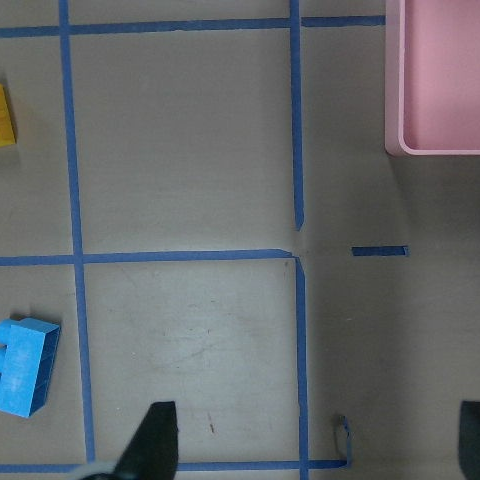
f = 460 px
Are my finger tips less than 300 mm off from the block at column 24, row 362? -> no
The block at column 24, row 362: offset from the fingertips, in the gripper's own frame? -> left: 286 mm, down: 104 mm and forward: 309 mm
